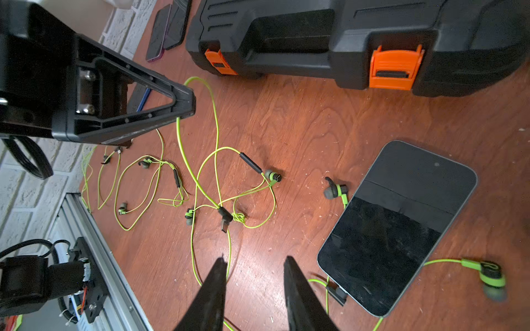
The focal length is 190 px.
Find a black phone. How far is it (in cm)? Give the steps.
Location: (415, 190)
Opposite edges: (345, 292), (437, 155)
Apparent span = √((437 - 345)² + (292 - 155)²) = 165 px
Real span ≈ 14.7 cm
Distance from the camera = focal length × real span / apparent span = 190 × 14.7 / 165 = 16.9 cm
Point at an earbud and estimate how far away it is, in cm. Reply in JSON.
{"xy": [335, 191], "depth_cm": 19.9}
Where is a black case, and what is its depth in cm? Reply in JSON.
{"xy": [315, 38], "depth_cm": 21.6}
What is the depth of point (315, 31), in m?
0.209
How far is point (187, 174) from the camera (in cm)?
33.8
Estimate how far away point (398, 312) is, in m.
0.165
